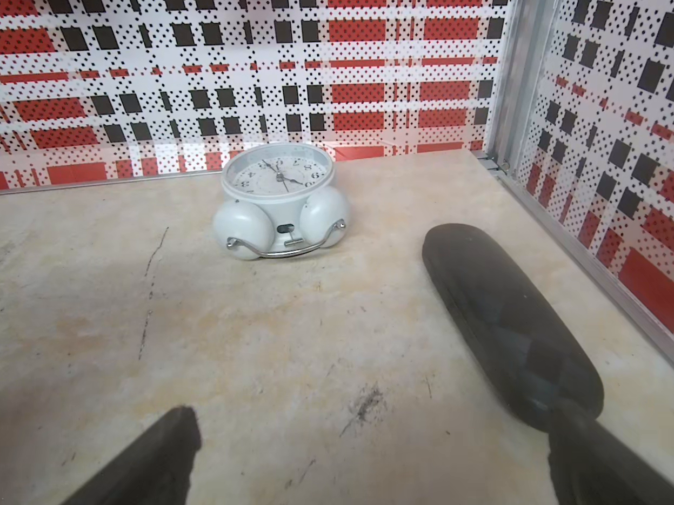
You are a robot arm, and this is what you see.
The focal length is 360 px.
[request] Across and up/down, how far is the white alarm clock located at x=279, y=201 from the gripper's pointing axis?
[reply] 75 mm to the left, 28 mm down.
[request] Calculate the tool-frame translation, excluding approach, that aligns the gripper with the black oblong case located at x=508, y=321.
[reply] 88 mm to the right, 64 mm down.
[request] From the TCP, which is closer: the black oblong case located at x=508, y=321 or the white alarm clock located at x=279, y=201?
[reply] The black oblong case.
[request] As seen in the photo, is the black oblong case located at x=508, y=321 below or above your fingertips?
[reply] Above.
